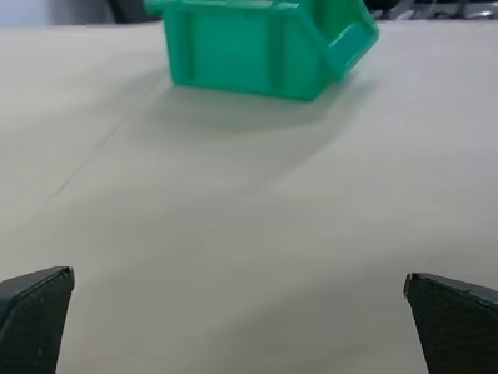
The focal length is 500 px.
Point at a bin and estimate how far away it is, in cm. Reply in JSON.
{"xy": [257, 38], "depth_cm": 41.6}
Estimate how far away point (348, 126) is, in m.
0.378
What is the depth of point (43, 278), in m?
0.088
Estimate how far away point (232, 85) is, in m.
0.450
